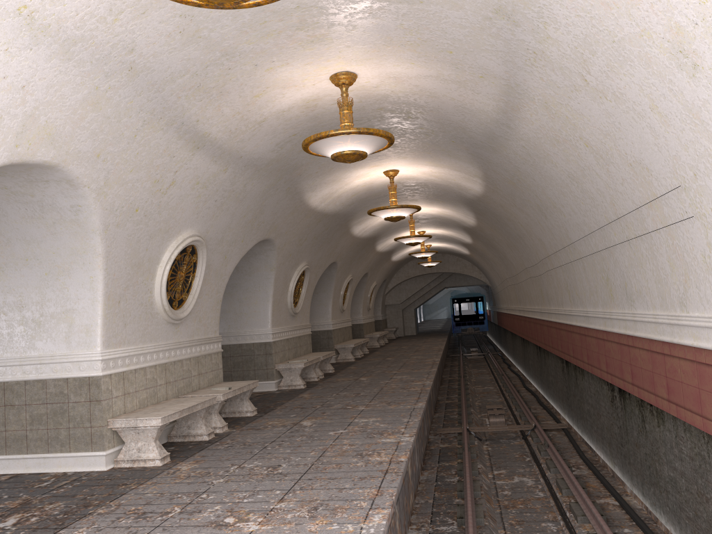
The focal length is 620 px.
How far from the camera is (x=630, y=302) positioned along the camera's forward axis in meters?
6.62

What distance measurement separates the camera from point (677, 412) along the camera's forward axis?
550cm

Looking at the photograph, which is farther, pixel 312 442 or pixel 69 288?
pixel 312 442

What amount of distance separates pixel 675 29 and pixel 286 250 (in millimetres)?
9471

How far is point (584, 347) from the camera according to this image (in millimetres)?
9439

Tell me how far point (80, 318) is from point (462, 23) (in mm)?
4798

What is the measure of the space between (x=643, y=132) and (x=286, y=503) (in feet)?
12.8

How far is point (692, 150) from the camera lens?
4.04 m

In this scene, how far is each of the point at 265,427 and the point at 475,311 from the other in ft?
100

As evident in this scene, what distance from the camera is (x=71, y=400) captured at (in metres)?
6.50

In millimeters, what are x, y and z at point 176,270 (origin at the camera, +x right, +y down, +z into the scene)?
(-2324, 40, 7973)

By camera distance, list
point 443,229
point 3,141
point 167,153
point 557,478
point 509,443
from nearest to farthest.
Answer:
1. point 3,141
2. point 167,153
3. point 557,478
4. point 509,443
5. point 443,229

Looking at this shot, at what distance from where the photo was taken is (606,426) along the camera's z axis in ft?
29.0

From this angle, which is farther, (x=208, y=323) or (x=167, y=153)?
(x=208, y=323)

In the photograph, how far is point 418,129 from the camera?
8727 mm

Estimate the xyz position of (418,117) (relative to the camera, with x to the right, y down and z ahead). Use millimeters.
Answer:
(820, -1975, 8129)

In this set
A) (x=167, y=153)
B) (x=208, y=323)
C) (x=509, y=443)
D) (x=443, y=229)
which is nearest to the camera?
(x=167, y=153)

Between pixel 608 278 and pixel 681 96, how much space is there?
3914mm

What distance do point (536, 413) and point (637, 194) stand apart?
352 inches

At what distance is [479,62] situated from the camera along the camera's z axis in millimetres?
5742

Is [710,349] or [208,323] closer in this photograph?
[710,349]

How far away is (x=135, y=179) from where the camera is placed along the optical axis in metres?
6.30

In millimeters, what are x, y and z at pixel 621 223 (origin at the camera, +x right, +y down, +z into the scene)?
(2657, -434, 6160)
